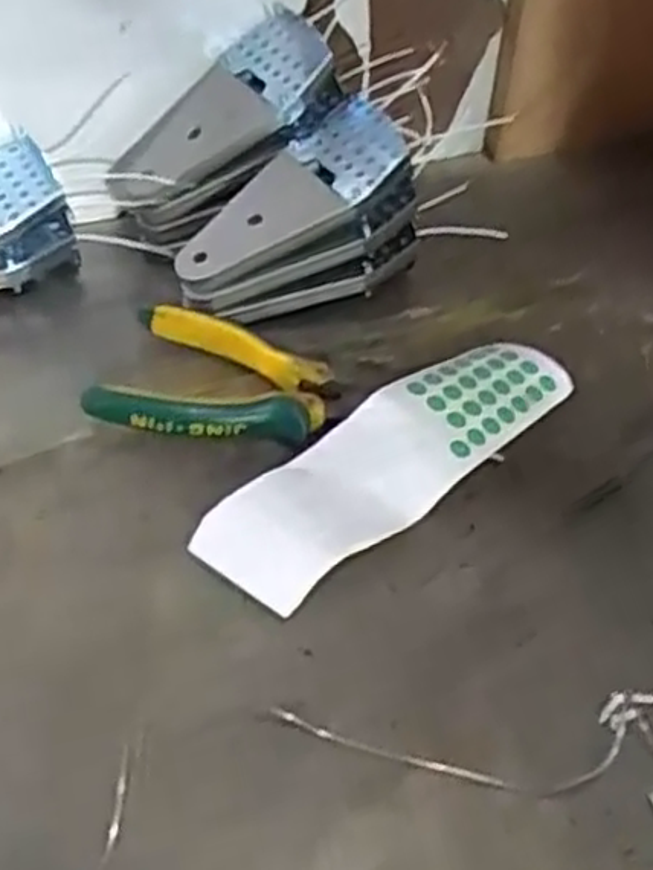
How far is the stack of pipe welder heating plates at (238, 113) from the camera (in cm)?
58.7
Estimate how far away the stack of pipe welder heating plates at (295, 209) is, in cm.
56.1
